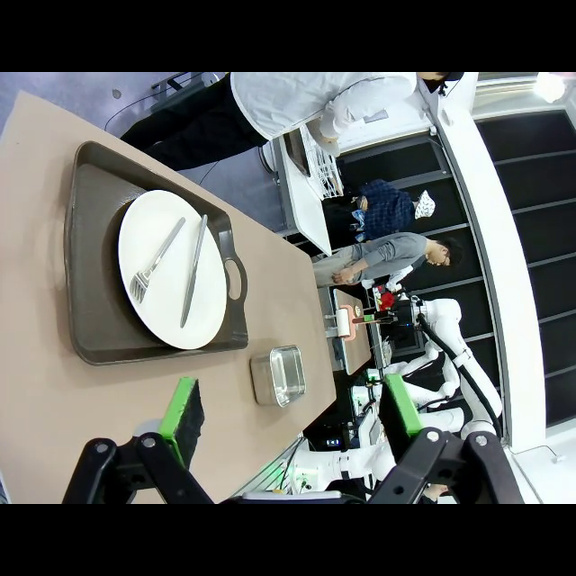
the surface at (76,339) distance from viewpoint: 30.4 cm
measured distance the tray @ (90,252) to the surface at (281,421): 58.0 cm
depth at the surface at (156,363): 43.0 cm
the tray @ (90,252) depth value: 35.4 cm
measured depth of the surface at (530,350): 344.2 cm
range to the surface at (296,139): 153.8 cm
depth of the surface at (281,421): 74.7 cm
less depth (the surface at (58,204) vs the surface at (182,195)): the surface at (58,204)
